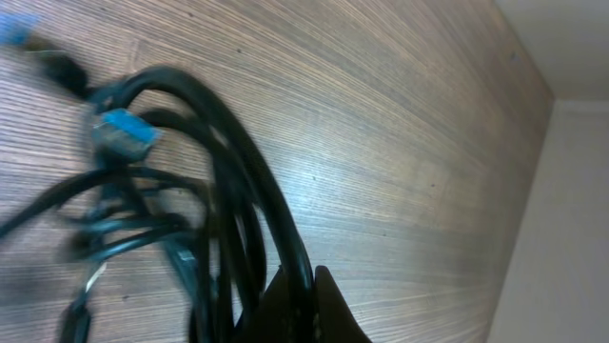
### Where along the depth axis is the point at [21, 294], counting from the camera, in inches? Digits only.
7.6

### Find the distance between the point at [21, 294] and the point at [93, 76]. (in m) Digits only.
0.145

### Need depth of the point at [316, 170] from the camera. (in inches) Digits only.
12.9

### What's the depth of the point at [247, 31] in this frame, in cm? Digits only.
25.3

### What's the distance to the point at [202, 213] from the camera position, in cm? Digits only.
25.5

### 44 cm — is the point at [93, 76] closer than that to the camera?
Yes.

